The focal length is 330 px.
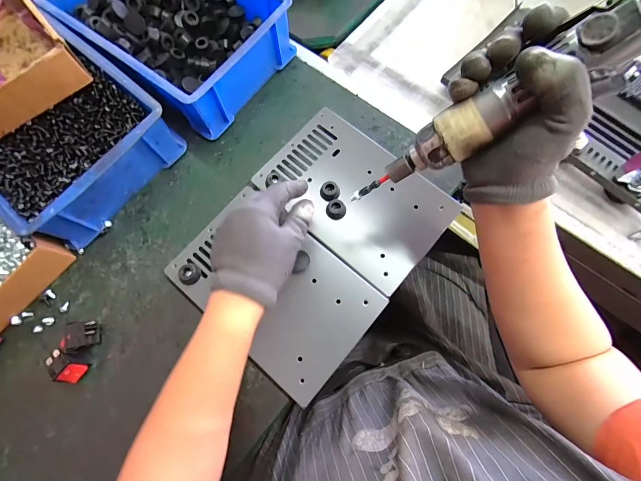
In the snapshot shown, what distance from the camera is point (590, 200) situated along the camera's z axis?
0.42m

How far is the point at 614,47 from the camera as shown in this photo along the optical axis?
19.3cm

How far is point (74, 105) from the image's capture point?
1.326 feet

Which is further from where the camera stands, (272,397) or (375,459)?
(272,397)

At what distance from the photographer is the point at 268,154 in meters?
0.45

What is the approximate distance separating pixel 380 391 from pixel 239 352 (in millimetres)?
234

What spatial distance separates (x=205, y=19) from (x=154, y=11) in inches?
2.81

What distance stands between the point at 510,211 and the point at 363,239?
0.598ft

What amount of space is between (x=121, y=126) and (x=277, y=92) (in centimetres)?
21.3

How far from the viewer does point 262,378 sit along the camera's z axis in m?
0.37

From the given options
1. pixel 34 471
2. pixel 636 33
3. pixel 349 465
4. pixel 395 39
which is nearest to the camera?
pixel 636 33

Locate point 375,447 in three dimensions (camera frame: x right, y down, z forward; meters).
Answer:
(0.054, 0.207, 0.325)

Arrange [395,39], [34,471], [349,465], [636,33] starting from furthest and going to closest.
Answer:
[395,39] → [34,471] → [349,465] → [636,33]

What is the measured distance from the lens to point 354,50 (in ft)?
1.65

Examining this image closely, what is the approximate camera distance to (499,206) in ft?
0.85

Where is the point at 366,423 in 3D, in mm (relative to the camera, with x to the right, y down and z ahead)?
(51, 205, 364)

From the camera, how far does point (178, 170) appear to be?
44.9cm

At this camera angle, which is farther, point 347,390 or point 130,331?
point 347,390

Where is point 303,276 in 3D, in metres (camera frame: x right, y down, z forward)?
(-0.020, 0.043, 0.382)

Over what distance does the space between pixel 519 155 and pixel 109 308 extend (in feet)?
1.50

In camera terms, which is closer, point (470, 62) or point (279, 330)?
point (470, 62)

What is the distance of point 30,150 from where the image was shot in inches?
15.38

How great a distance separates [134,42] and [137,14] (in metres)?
0.04
